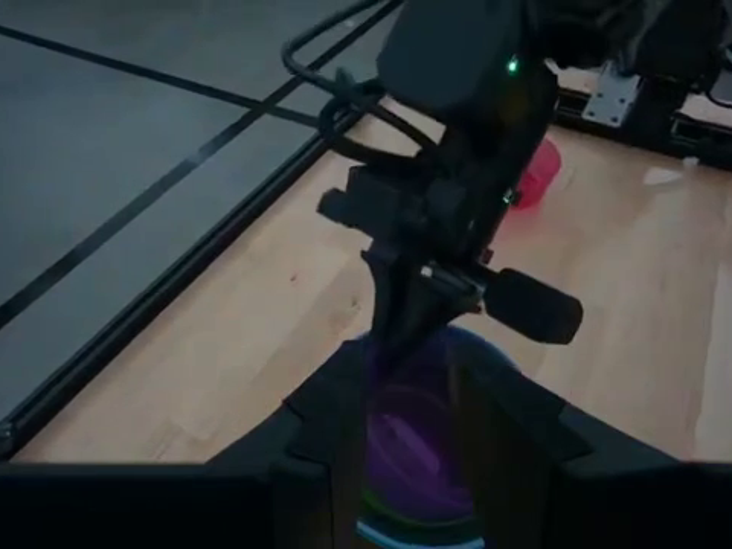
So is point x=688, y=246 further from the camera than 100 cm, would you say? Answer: no
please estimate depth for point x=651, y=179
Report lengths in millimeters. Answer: 623 mm
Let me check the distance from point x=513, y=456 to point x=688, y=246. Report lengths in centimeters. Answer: 58.2 cm
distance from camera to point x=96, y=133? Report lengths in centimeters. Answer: 193.1 cm
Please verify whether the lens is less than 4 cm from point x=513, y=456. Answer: no
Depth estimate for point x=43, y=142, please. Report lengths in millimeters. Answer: 1889 mm
